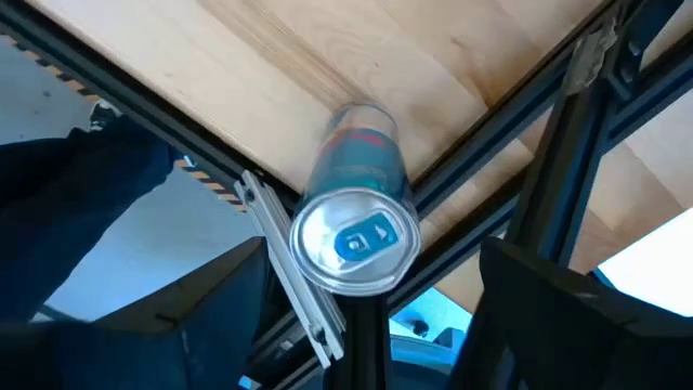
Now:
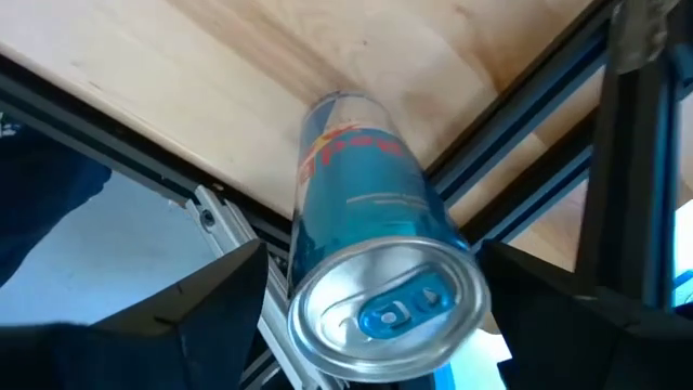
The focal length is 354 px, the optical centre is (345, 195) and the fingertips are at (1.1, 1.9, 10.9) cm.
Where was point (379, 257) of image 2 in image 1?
[349, 201]
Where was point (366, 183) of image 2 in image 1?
[351, 159]
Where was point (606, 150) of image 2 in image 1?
[541, 158]
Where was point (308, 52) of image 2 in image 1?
[332, 71]
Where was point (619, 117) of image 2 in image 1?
[556, 132]
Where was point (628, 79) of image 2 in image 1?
[570, 100]
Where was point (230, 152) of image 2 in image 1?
[271, 145]
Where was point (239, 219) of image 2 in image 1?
[273, 198]
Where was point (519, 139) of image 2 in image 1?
[503, 146]
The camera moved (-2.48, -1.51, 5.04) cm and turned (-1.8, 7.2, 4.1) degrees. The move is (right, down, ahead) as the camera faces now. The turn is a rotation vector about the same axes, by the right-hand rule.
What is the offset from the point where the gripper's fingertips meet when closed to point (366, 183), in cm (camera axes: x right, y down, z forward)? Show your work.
In image 1: (351, 159)
Lens distortion: small
Corrected for the turn = (351, 159) rotated by (1.8, -7.2, -4.1) degrees = (303, 149)
Shift in x = 303 - 366 = -63 px
Pixels from centre = 303 - 345 = -42 px
Depth = (focal length · move right - pixels from centre · move ahead) / shift = (354 · (-2.48) - (-42) · 5.04) / (-63) = (-877.92 - (-211.68)) / (-63) = -666.24 / (-63) = 10.6 cm
Right of the camera = (x - centre x) · depth / focal length = (366 - 345) · 10.6 / 354 = 0.6 cm
Down from the camera = (y - centre y) · depth / focal length = (183 - 195) · 10.6 / 354 = -0.4 cm
From the fingertips = (right, down, depth) - fingertips = (0.6, -0.4, 10.6) - (1.1, 1.9, 10.9) = (-0.5, -2.3, -0.3) cm
Between the fingers? no
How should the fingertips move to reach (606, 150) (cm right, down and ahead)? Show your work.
In image 1: (541, 158)
Lens distortion: small
Corrected for the turn = (541, 158) rotated by (1.8, -7.2, -4.1) degrees = (484, 138)
Shift in x = 484 - 606 = -122 px
Pixels from centre = 484 - 345 = 139 px
Depth = (focal length · move right - pixels from centre · move ahead) / shift = (354 · (-2.48) - 139 · 5.04) / (-122) = (-877.92 - 700.56) / (-122) = -1578.48 / (-122) = 12.9 cm
Right of the camera = (x - centre x) · depth / focal length = (606 - 345) · 12.9 / 354 = 9.5 cm
Down from the camera = (y - centre y) · depth / focal length = (150 - 195) · 12.9 / 354 = -1.6 cm
From the fingertips = (right, down, depth) - fingertips = (9.5, -1.6, 12.9) - (1.1, 1.9, 10.9) = (8.4, -3.5, 2.0) cm
Between the fingers? no
